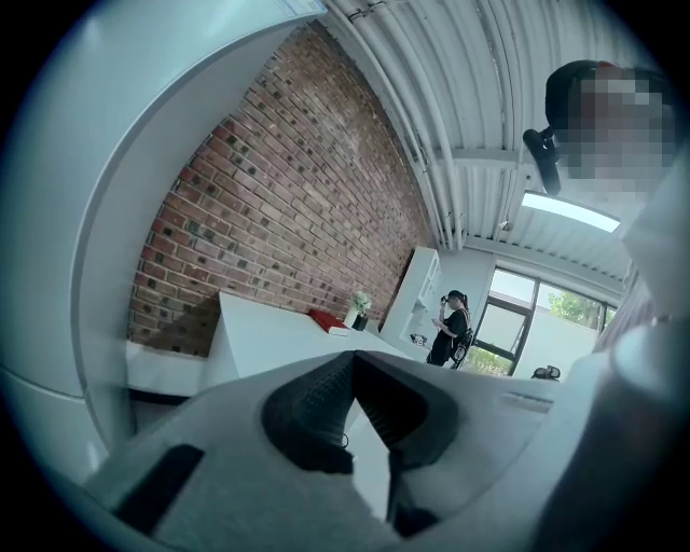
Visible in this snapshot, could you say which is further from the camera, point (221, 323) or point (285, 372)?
point (221, 323)

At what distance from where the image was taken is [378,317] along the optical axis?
6.221ft

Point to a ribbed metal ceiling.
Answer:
(464,86)

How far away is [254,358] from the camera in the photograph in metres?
0.39

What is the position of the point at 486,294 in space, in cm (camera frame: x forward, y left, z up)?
(230.6, -233.4, -35.5)

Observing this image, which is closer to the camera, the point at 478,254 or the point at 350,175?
the point at 350,175

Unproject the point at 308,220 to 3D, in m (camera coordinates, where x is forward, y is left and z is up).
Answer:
(0.915, 0.245, 0.317)

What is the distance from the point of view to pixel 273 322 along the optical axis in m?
0.68

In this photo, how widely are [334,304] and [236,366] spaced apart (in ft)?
3.17

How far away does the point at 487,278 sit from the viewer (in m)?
2.37

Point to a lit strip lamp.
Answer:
(569, 211)

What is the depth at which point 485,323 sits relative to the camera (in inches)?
93.20

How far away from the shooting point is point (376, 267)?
157.0cm

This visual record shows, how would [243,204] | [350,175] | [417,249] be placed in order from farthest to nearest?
[417,249], [350,175], [243,204]

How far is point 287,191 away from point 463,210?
263.1 centimetres

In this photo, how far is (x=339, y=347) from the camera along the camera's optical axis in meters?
0.78

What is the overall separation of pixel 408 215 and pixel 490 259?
203.7cm

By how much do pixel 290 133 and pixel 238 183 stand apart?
1.276ft

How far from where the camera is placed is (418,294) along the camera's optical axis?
1.79 m
